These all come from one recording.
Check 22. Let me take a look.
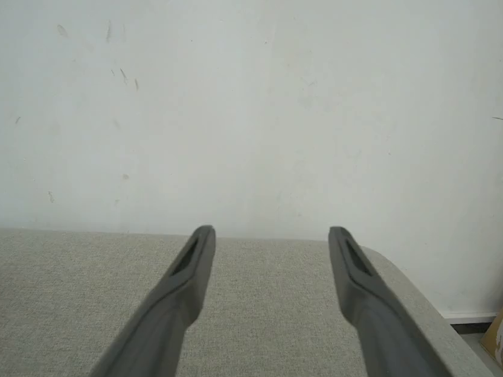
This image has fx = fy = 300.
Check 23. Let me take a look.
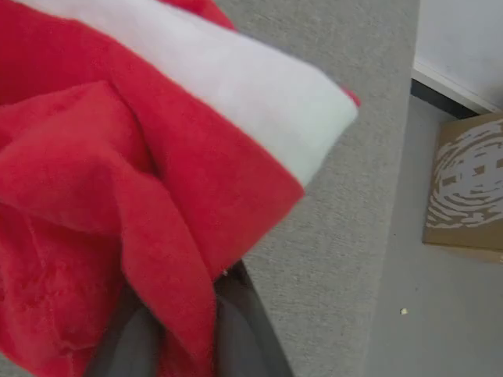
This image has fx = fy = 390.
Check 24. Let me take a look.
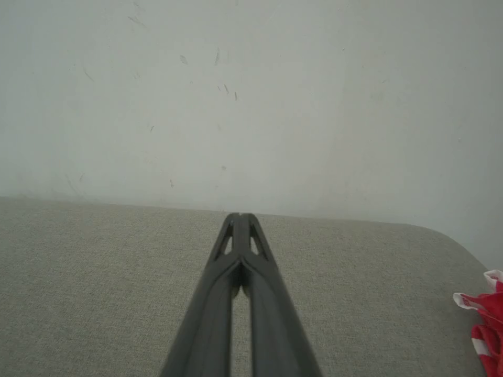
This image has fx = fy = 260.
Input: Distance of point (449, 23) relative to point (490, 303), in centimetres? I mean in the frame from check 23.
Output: about 58.0 cm
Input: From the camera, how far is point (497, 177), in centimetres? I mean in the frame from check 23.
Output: about 71.0 cm
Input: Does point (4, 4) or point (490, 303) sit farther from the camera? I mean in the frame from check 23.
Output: point (490, 303)
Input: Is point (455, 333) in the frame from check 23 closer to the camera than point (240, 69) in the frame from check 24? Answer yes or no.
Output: no
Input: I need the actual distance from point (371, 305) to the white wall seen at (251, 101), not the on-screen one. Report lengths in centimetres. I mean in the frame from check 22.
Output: about 44.8 cm
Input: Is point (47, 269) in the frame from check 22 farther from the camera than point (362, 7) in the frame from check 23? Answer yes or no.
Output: yes
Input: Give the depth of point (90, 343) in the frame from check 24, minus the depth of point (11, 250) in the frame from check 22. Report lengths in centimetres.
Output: -13.3 cm
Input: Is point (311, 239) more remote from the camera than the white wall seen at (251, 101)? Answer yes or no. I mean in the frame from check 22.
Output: yes
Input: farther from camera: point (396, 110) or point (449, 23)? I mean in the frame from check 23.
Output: point (449, 23)
